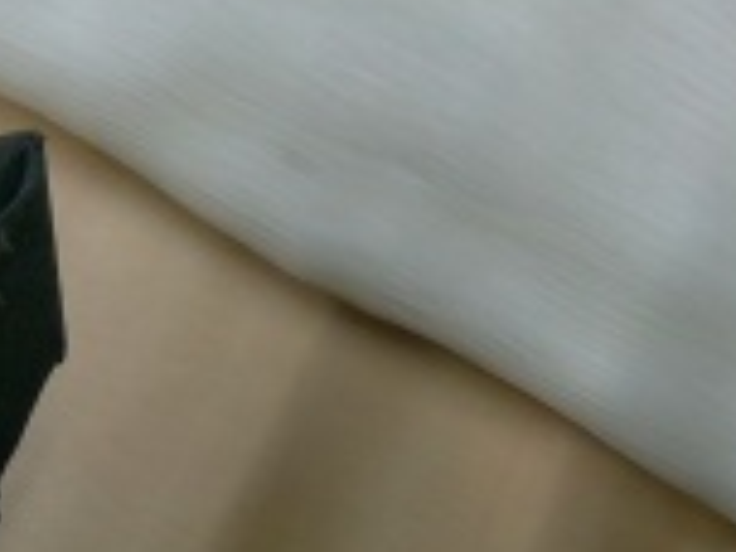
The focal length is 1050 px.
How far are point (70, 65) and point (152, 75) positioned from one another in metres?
0.01

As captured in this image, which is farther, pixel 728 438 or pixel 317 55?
pixel 317 55

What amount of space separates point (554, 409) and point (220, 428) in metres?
0.04

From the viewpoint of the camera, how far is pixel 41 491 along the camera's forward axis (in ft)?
0.43

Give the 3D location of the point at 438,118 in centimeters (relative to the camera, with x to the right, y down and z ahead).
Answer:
(1.0, -2.2, 14.7)

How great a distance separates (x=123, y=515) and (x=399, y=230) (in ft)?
0.17

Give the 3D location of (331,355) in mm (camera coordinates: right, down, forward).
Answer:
(-5, 10, 135)

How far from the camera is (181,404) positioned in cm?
13.3

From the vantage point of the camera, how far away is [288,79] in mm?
150

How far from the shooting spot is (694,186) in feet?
0.47

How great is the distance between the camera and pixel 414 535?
0.13m

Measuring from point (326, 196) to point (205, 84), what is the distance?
25 mm

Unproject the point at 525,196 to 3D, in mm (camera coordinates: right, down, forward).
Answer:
(21, -11, 142)

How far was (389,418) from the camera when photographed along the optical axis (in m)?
0.13

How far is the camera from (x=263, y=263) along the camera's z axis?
0.460 ft

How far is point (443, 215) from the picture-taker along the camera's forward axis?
0.463 ft

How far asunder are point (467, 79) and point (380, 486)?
0.192ft

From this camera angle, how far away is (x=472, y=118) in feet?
0.48
